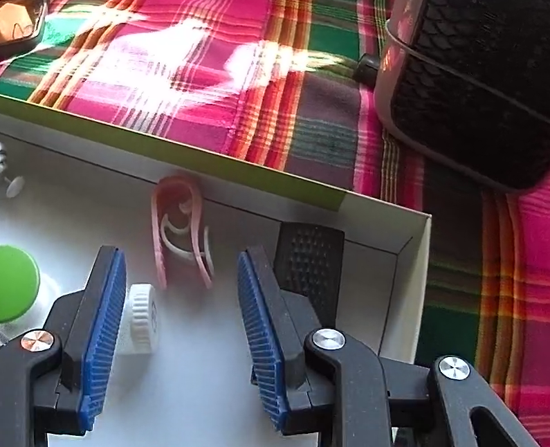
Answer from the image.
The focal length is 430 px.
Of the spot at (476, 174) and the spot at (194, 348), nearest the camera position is the spot at (194, 348).
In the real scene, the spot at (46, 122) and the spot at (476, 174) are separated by 22 cm, point to point.
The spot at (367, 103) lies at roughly 24 cm from the camera.
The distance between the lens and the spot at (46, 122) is 18 cm.
